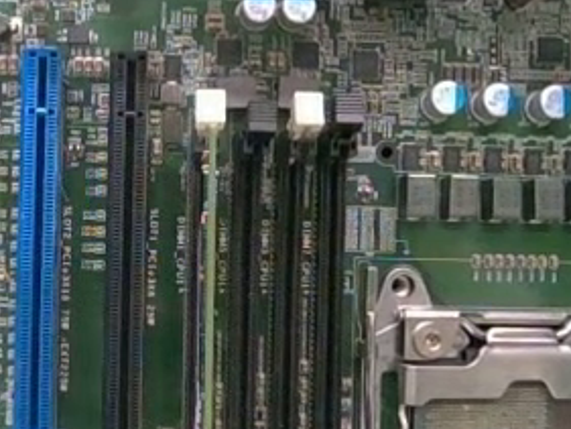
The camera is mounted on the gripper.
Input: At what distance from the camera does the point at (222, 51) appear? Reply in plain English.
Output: I'd estimate 19.6 centimetres.
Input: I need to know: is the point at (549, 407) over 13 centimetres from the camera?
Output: yes
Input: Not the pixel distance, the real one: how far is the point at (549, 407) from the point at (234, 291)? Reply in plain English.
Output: ~8.2 centimetres
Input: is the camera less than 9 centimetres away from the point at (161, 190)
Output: no
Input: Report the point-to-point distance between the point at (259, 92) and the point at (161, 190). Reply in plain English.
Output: Somewhere around 3.4 centimetres.
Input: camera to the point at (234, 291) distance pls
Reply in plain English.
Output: It's 19.1 centimetres away.
